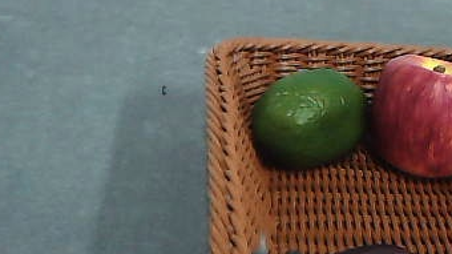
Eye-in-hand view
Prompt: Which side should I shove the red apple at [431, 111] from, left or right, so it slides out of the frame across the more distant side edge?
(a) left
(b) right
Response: (b) right

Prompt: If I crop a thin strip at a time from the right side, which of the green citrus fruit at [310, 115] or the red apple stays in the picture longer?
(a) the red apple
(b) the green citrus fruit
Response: (b) the green citrus fruit

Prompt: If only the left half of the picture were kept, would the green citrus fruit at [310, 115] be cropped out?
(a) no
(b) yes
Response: (b) yes

